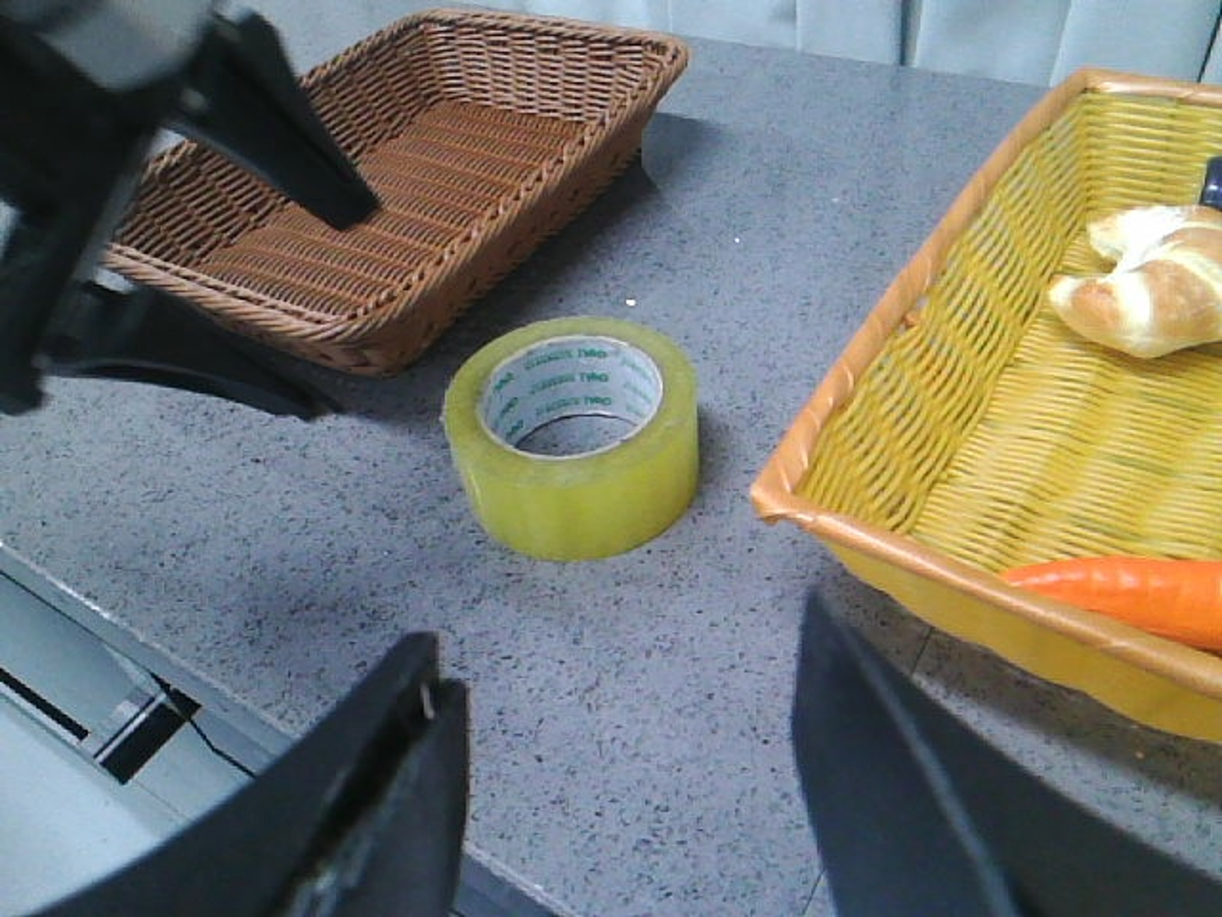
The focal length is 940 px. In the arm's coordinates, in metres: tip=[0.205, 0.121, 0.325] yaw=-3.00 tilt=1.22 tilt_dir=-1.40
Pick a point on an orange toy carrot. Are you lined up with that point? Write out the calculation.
Orange toy carrot: at (1169, 600)
Where the gripper would land if lowered straight down: below the image
Gap right in the image ≈ 0.164 m
Gap up in the image ≈ 0.129 m
Image right, in the arm's axes = (cos(yaw), sin(yaw)) = (cos(-3.00), sin(-3.00)) = (-0.990, -0.141)
Image up, in the arm's axes = (-sin(yaw), cos(yaw)) = (0.141, -0.990)
Move = gap right · image right + gap up · image up = 0.164 · (-0.990, -0.141) + 0.129 · (0.141, -0.990) = (-0.144, -0.151) m
Goal = tip + move = (0.205, 0.121) + (-0.144, -0.151) = (0.061, -0.030) m
Length of the move = √((-0.144)² + (-0.151)²) = 0.209 m
Lined up (within 0.02 m)? 0.209 ≥ 0.02, so no
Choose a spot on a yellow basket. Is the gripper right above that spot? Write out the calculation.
Yellow basket: at (974, 440)
Where the gripper would land if lowered straight down: below the image
Gap right in the image ≈ 0.140 m
Gap up in the image ≈ 0.244 m
Image right, in the arm's axes = (cos(yaw), sin(yaw)) = (cos(-3.00), sin(-3.00)) = (-0.990, -0.141)
Image up, in the arm's axes = (-sin(yaw), cos(yaw)) = (0.141, -0.990)
Move = gap right · image right + gap up · image up = 0.140 · (-0.990, -0.141) + 0.244 · (0.141, -0.990) = (-0.104, -0.261) m
Goal = tip + move = (0.205, 0.121) + (-0.104, -0.261) = (0.101, -0.140) m
Length of the move = √((-0.104)² + (-0.261)²) = 0.281 m
Lined up (within 0.02 m)? 0.281 ≥ 0.02, so no
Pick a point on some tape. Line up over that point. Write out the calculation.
Tape: at (596, 501)
Where the gripper would land if lowered straight down: below the image
Gap right in the image ≈ -0.024 m
Gap up in the image ≈ 0.202 m
Image right, in the arm's axes = (cos(yaw), sin(yaw)) = (cos(-3.00), sin(-3.00)) = (-0.990, -0.141)
Image up, in the arm's axes = (-sin(yaw), cos(yaw)) = (0.141, -0.990)
Move = gap right · image right + gap up · image up = -0.024 · (-0.990, -0.141) + 0.202 · (0.141, -0.990) = (0.052, -0.197) m
Goal = tip + move = (0.205, 0.121) + (0.052, -0.197) = (0.257, -0.076) m
Length of the move = √(0.052² + (-0.197)²) = 0.204 m
Lined up to begin with (within 0.02 m)? 0.204 ≥ 0.02, so no
